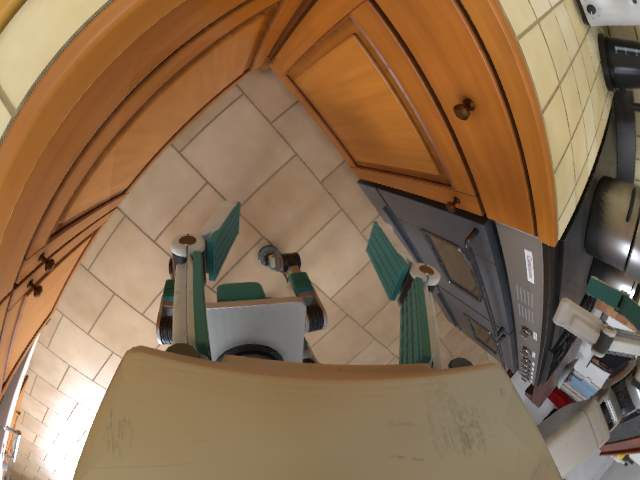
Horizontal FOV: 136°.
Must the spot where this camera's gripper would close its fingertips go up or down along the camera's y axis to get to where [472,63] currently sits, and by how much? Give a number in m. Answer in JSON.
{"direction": "up", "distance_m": 0.233}

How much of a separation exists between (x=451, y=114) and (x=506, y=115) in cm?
11.0

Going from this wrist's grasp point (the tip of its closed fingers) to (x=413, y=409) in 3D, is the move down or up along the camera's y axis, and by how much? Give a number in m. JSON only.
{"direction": "down", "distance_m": 0.036}

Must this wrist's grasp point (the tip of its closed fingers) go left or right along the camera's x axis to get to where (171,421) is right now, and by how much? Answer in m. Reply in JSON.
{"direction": "left", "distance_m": 0.016}

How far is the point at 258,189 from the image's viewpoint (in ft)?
3.455

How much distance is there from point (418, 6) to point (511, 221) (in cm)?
42.3

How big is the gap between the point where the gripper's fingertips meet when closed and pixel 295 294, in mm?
636

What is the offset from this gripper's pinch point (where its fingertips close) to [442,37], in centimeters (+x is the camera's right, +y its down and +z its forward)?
(17.4, -27.1, 9.4)

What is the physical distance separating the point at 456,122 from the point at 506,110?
0.112 meters

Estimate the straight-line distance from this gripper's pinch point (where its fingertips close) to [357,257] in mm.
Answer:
1180

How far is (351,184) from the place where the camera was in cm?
119.0

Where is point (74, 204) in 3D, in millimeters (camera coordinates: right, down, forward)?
(-430, -62, 331)

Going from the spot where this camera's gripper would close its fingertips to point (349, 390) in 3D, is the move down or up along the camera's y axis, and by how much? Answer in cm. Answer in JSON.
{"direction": "down", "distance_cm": 3.2}

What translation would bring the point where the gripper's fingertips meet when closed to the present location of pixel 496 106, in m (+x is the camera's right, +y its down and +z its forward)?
(0.256, -0.185, 0.117)

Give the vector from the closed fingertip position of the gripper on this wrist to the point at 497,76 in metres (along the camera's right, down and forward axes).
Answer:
(0.244, -0.215, 0.084)

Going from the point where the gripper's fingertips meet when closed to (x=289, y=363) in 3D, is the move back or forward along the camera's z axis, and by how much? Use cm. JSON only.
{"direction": "back", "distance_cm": 11.4}

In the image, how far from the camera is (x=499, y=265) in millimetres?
626

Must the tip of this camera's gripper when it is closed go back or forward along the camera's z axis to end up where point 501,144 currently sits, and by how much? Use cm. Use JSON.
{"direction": "forward", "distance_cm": 16.3}

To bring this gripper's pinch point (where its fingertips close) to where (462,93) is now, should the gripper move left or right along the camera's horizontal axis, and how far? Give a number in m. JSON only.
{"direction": "right", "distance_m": 0.223}

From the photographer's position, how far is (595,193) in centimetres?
41.5
